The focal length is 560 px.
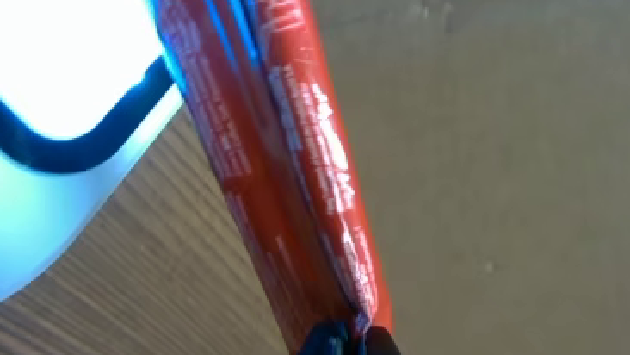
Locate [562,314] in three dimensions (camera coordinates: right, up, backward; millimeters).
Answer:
(173, -96, -384)

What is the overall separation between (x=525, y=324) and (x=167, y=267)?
0.932 ft

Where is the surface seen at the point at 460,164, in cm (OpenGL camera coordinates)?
(7.7, 0.7, -29.0)

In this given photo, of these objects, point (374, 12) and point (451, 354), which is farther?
point (451, 354)

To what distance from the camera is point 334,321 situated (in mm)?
89

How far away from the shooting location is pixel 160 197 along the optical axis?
0.739 feet

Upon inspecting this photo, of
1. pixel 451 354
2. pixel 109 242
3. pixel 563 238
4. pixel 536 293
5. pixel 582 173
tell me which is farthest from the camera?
pixel 451 354

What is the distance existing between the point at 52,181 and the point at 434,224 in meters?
0.262

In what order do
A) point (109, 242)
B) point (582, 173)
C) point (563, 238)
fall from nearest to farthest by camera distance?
point (109, 242)
point (582, 173)
point (563, 238)

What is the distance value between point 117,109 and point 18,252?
3.0 cm

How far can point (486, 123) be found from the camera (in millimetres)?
265

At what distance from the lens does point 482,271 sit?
0.359 m

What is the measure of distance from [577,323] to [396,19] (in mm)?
279

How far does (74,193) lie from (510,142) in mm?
222

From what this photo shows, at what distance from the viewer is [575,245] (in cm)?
32.7

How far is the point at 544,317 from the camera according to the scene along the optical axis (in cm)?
39.1

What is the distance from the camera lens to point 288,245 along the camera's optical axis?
0.087 meters

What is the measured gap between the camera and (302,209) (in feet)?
0.278

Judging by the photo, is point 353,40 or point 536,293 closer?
point 353,40

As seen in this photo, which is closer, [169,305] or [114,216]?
[114,216]

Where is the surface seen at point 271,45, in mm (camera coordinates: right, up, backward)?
(-6, 18, -77)

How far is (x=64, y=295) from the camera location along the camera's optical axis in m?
0.177

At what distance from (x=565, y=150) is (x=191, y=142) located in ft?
0.592
